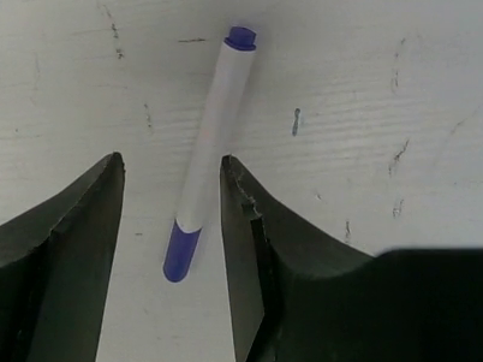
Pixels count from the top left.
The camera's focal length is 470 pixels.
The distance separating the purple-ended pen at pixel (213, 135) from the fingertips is 5.6 cm.
